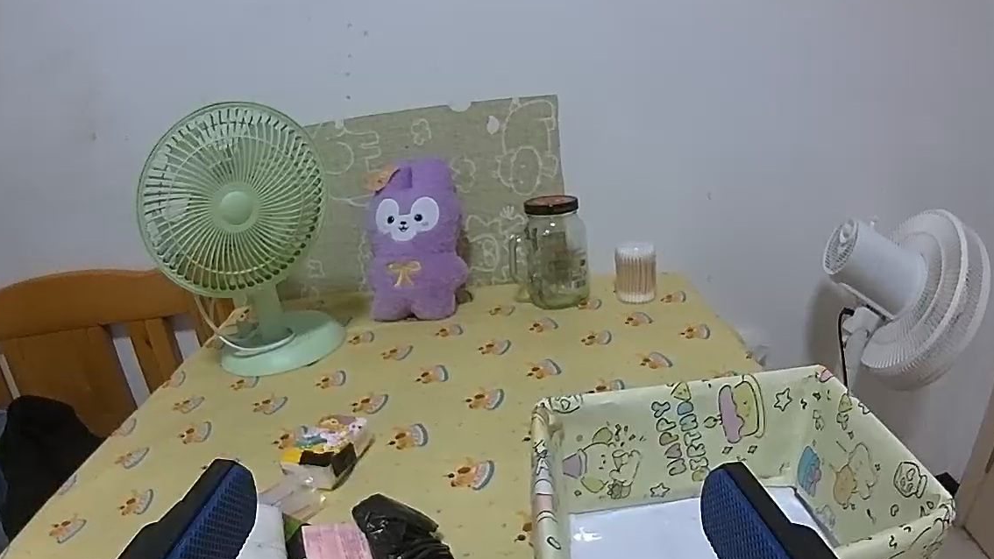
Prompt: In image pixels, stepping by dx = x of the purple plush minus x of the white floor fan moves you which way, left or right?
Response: left

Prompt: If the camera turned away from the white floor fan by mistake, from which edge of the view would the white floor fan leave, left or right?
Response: right

